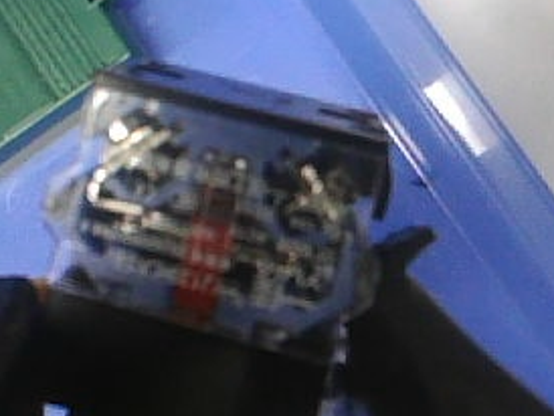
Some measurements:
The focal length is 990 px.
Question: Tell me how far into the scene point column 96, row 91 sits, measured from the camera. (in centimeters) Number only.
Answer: 11.0

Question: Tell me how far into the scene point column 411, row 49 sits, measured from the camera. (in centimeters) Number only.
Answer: 27.5

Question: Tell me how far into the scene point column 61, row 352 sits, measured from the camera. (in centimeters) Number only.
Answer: 11.1

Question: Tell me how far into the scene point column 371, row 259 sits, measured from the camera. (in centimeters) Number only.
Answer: 11.2

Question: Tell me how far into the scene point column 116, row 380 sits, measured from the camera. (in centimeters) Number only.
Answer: 11.0

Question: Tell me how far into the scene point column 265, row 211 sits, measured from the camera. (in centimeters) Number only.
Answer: 10.8

